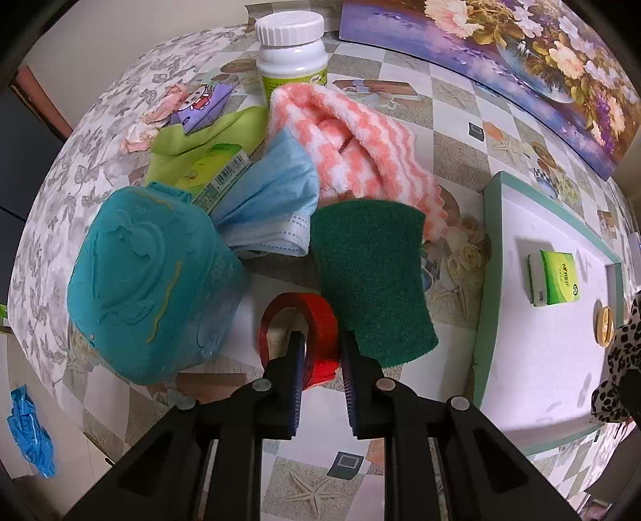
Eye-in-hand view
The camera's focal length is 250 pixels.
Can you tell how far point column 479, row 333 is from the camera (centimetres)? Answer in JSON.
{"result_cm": 15.0}

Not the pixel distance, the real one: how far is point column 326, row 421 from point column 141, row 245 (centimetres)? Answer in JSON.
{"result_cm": 15.0}

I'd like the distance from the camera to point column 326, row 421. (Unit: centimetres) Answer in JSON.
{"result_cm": 14.6}

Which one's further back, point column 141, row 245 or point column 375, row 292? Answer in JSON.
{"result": "point column 375, row 292"}

